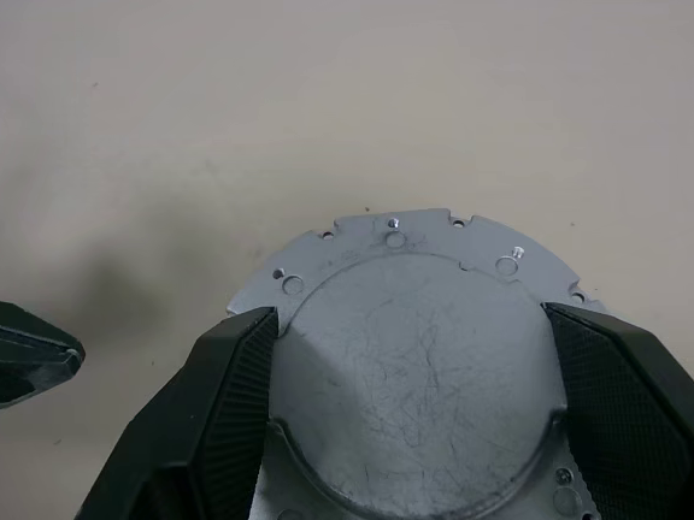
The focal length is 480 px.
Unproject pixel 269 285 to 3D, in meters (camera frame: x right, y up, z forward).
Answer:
(-0.017, -0.006, 0.106)

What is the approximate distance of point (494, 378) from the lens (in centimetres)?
8.9

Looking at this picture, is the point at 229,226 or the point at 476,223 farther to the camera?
the point at 229,226

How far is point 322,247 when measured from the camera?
10.8 centimetres

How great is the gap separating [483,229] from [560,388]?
3.7 cm

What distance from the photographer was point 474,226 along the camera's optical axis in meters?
0.106

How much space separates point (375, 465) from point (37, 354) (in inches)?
3.35

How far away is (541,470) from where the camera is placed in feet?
0.263

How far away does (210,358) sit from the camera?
7.3 centimetres

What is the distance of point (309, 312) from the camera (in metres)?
0.100

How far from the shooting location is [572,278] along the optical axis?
0.102 m

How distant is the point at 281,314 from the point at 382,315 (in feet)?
0.070

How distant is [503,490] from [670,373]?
0.033 m

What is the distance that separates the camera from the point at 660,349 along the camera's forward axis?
72 mm

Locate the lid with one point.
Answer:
(415, 342)

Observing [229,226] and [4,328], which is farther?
[229,226]

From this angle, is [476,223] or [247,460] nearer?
[247,460]

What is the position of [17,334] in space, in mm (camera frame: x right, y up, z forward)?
(-79, -18, 115)
